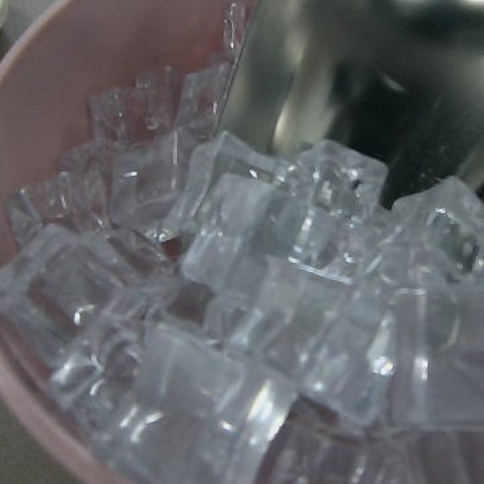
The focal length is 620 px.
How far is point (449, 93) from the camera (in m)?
0.172
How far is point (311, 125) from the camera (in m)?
0.185
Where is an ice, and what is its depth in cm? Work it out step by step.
Pixel: (200, 414)
Edges: (130, 389), (264, 451)
Size in pixels = √((264 - 130)² + (451 - 389)²) = 148 px
Physical size ≈ 3.0 cm
Depth = focal length · physical size / size in pixels = 620 · 3.0 / 148 = 12.6 cm
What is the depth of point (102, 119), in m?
0.204
